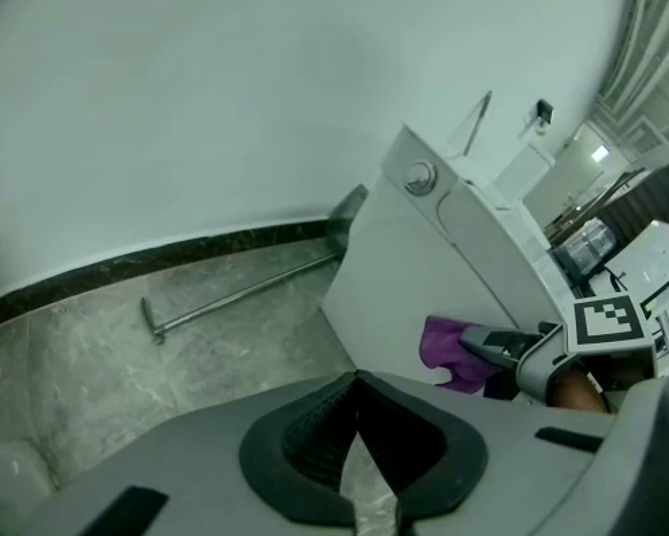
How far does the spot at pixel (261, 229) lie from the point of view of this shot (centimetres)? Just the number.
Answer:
60.1
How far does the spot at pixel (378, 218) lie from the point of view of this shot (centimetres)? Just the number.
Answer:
33.7
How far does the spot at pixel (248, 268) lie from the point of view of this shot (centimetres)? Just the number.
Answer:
60.4
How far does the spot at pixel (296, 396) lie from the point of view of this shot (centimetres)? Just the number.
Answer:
8.0
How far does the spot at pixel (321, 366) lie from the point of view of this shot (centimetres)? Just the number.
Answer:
50.6
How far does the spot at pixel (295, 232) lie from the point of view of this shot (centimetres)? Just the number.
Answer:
69.7
